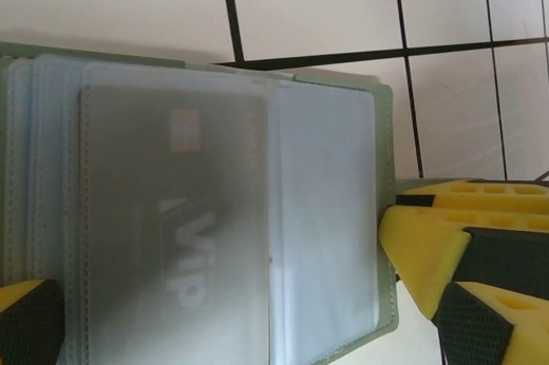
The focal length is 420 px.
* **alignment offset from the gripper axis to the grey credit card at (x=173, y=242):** left: 0.020 metres, then up: 0.001 metres
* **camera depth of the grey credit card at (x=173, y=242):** 0.111 metres
